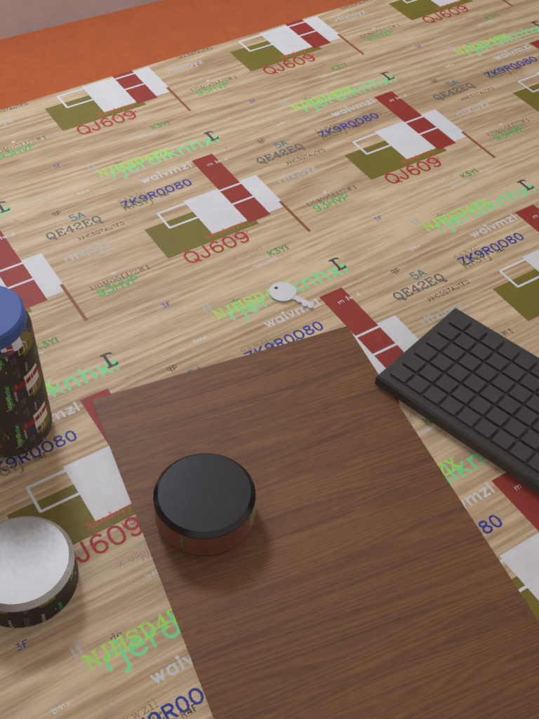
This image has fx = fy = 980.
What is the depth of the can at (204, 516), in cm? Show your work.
Real size ≈ 8.7 cm
Edges: (204, 453), (204, 555)
Size in pixels = 555 - 453 = 102 px
Depth = focal length × real size / size in pixels = 980 × 8.7 / 102 = 83.6 cm
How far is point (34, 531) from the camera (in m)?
0.78
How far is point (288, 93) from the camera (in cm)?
127.3
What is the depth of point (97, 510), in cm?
83.6
